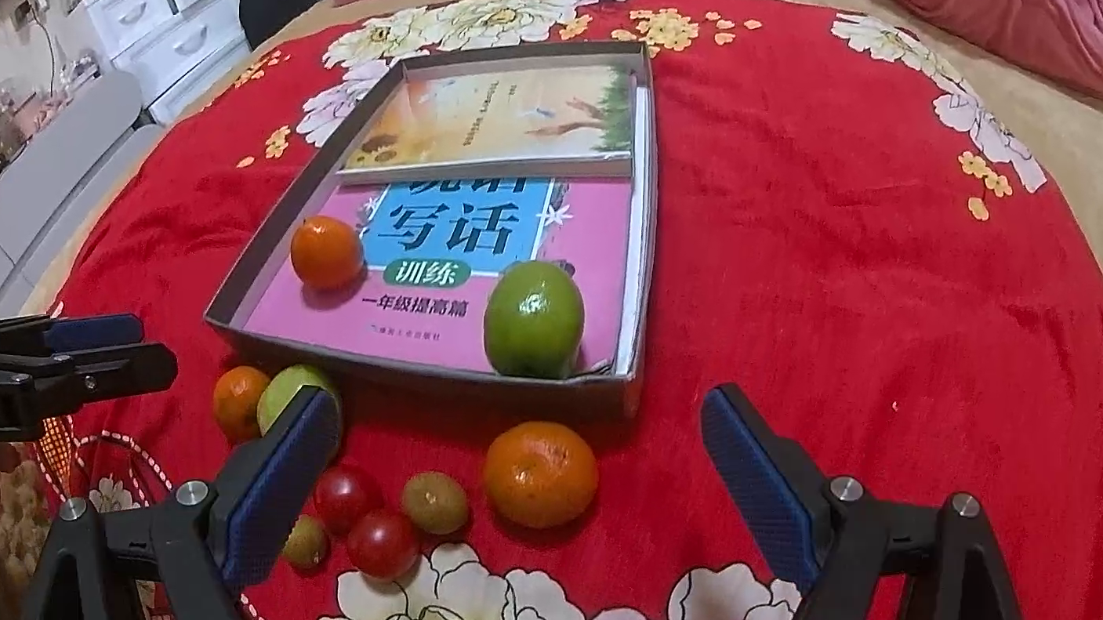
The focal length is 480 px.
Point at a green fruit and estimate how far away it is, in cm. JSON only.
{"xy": [534, 319], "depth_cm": 17.5}
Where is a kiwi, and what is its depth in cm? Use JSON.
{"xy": [435, 502], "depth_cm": 16.0}
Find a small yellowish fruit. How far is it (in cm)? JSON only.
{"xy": [305, 542], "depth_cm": 15.8}
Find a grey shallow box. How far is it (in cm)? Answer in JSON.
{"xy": [419, 380], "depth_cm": 18.5}
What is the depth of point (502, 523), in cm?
16.4
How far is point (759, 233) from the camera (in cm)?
23.0
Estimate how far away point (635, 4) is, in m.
0.45
